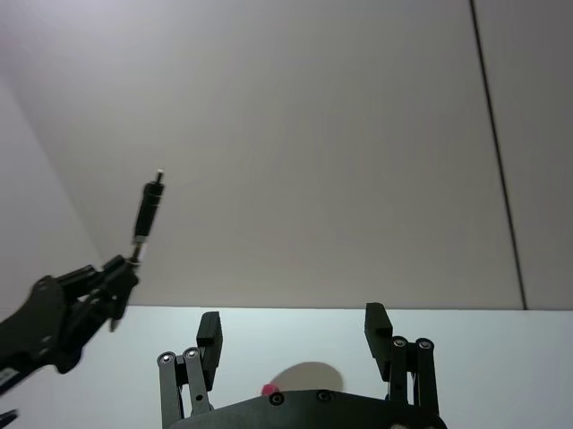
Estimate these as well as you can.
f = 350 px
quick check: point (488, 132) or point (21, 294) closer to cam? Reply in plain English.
Checking point (488, 132) against point (21, 294), the one with less depth is point (488, 132).
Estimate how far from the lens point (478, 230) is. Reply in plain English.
The depth of point (478, 230) is 0.476 m.
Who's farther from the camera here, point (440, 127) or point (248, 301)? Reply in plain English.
Looking at point (440, 127) and point (248, 301), the one further back is point (248, 301).
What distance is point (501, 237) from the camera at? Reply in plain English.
Seen from the camera, point (501, 237) lies at a depth of 0.466 m.
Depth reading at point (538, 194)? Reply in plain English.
The scene depth at point (538, 194) is 0.425 m.
